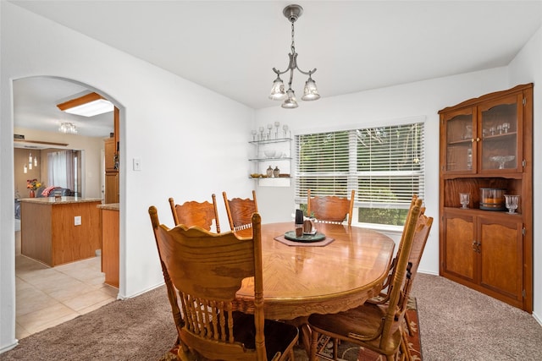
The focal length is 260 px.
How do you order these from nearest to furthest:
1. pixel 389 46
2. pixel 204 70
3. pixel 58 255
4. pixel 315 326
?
pixel 315 326, pixel 389 46, pixel 204 70, pixel 58 255

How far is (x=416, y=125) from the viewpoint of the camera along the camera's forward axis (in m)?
3.41

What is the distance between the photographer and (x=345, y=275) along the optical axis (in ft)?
4.09

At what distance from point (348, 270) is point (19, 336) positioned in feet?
8.25

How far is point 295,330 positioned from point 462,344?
59.2 inches

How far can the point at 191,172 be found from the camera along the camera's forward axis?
342 cm

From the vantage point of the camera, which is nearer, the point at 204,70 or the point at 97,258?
the point at 204,70

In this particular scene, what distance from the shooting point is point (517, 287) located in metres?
2.39

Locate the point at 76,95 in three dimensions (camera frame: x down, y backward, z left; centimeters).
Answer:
(-126, -376, 285)

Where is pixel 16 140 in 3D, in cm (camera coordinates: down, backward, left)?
(-89, -572, 569)

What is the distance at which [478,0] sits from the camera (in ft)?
6.05

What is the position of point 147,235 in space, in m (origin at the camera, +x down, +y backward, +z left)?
(0.60, -2.81, 1.35)

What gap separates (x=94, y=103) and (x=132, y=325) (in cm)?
327

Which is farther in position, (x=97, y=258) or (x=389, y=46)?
(x=97, y=258)

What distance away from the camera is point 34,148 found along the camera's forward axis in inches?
309

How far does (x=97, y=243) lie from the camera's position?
163 inches

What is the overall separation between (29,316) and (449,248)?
435 cm

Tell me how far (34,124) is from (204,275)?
6.97m

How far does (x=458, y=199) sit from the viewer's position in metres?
3.13

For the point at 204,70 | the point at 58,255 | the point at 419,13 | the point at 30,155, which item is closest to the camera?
the point at 419,13

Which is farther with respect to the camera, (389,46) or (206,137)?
(206,137)

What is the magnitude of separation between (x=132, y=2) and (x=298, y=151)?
2.96 metres

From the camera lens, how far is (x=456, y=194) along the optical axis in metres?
3.14
